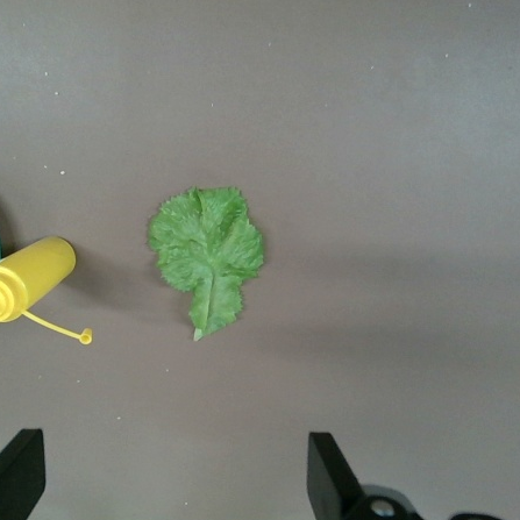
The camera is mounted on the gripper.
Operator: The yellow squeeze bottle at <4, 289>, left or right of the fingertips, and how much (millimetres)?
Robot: Roughly 147 millimetres left for the yellow squeeze bottle at <4, 289>.
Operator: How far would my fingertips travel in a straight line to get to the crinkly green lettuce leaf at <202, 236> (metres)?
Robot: It's 0.325 metres.
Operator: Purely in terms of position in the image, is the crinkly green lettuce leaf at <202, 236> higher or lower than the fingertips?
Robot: The crinkly green lettuce leaf at <202, 236> is higher in the image.
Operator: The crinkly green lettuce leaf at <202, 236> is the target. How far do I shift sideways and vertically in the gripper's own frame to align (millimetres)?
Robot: The alignment correction needed for the crinkly green lettuce leaf at <202, 236> in the tool frame is 6 millimetres right and 67 millimetres up.
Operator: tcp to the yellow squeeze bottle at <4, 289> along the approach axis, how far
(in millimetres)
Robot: Around 190 millimetres to go.
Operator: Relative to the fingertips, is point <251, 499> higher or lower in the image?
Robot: In the image, point <251, 499> appears lower than the fingertips.
